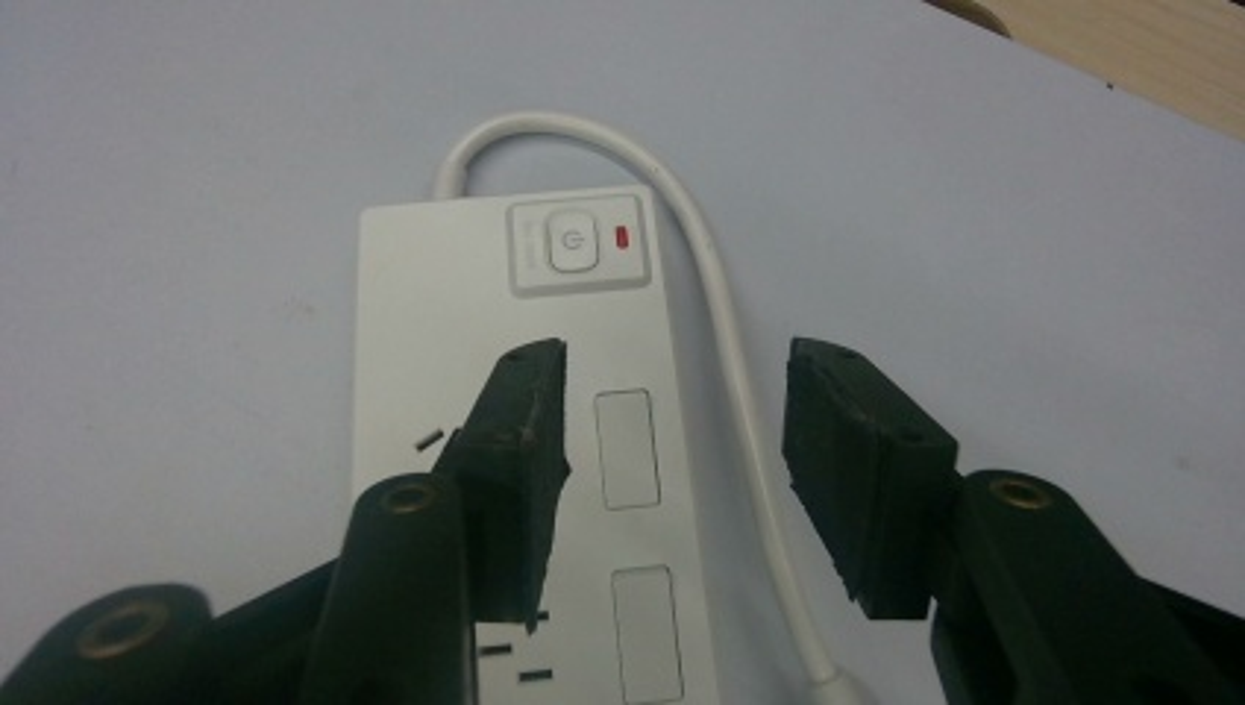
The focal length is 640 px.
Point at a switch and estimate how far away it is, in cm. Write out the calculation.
Location: (574, 224)
Opposite edges: (550, 240), (597, 240)
Apparent span = 597 - 550 = 47 px
True span ≈ 1.3 cm
Distance from the camera = focal length · true span / apparent span = 640 · 1.3 / 47 = 17.7 cm
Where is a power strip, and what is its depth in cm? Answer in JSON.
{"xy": [491, 271], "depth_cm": 17.5}
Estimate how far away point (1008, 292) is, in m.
0.202
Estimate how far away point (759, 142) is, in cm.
21.7
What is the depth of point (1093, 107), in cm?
22.3
